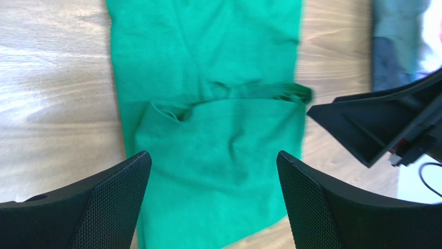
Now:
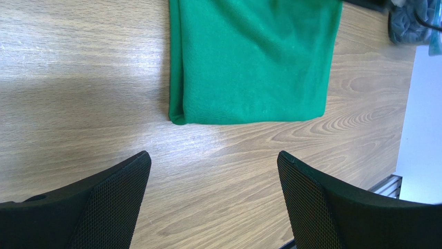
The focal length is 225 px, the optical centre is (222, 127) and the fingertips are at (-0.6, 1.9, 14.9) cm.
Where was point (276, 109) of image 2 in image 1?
[241, 233]
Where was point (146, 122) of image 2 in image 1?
out of view
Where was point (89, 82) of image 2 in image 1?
out of view
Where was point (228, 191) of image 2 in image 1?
out of view
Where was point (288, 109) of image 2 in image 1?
[254, 227]
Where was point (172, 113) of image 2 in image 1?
out of view
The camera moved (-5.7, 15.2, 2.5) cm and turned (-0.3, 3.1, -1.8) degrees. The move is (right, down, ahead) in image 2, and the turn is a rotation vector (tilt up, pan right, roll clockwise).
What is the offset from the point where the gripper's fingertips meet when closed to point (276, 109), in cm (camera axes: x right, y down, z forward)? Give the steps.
Same point in image 1: (241, 233)
Lens distortion: small
Corrected for the turn = (241, 233) rotated by (0.3, -3.1, 1.8) degrees = (225, 232)
Parallax in y = 232 − 109 = 123 px
Pixels from centre = 232 − 127 = 105 px
Depth = (focal length × move down − pixels from centre × move ahead) ÷ parallax = (225 × 15.2 − 105 × 2.5) ÷ 123 = (3420 − 262.5) ÷ 123 = 3157.5 ÷ 123 = 25.7 cm
Right of the camera = (x − centre x) × depth ÷ focal length = (276 − 222) × 25.7 ÷ 225 = 6.2 cm
Down from the camera = (y − centre y) × depth ÷ focal length = (109 − 127) × 25.7 ÷ 225 = -2.1 cm
Offset = (right, down, depth) − fingertips = (6.2, -2.1, 25.7) − (-0.6, 1.9, 14.9) = (6.8, -4.0, 10.8) cm
Between the fingers? no
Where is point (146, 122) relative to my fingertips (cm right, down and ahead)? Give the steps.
Same point in image 1: out of view, so can't triangulate
Depth ≈ 19.5 cm
Right of the camera = (x − centre x) × depth ÷ focal length = (146 − 222) × 19.5 ÷ 225 = -6.6 cm
Down from the camera = (y − centre y) × depth ÷ focal length = (122 − 127) × 19.5 ÷ 225 = -0.4 cm
Offset = (right, down, depth) − fingertips = (-6.6, -0.4, 19.5) − (-0.6, 1.9, 14.9) = (-6.0, -2.3, 4.6) cm
Between the fingers? no
